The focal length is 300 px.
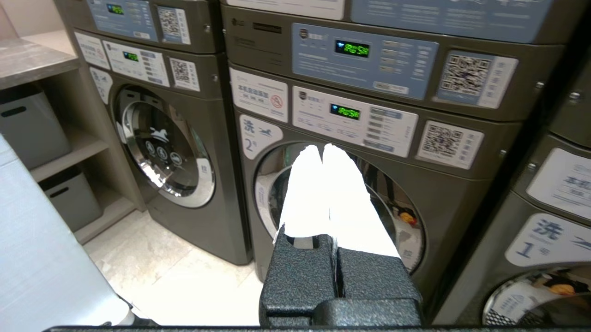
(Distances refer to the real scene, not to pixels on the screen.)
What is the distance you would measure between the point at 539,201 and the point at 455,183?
0.471ft

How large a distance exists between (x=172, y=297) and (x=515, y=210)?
131.7 centimetres

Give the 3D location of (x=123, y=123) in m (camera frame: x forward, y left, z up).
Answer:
(1.233, 0.724, 0.180)

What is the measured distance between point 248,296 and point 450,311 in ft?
2.701

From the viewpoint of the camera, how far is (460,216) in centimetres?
68.1

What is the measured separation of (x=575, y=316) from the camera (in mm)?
625

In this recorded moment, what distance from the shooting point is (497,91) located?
19.72 inches

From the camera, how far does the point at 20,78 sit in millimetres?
1052

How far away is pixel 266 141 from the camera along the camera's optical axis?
2.765 ft

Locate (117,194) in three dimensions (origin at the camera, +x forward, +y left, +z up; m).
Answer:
(1.742, 1.061, -0.162)

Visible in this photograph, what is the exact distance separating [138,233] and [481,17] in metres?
1.714

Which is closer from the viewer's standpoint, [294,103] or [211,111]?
[294,103]

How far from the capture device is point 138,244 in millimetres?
1538

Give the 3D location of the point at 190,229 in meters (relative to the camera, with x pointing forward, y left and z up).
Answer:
(1.442, 0.520, -0.304)

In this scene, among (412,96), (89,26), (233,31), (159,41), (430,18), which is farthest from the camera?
(89,26)

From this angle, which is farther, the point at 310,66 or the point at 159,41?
the point at 159,41

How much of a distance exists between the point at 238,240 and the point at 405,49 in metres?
1.050

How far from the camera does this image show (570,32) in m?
0.437

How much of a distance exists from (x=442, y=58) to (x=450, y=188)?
283mm

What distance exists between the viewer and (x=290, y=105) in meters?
0.726

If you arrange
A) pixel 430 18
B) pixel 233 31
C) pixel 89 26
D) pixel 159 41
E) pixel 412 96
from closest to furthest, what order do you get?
pixel 430 18
pixel 412 96
pixel 233 31
pixel 159 41
pixel 89 26

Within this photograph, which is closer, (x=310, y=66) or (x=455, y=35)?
(x=455, y=35)

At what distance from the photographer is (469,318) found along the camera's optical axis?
0.776m
